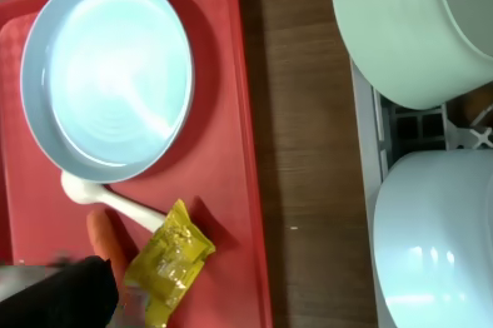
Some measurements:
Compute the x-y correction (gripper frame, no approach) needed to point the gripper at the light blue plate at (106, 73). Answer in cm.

18.1cm left, 3.7cm down

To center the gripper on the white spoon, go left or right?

left

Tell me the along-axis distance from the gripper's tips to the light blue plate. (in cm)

~28.8cm

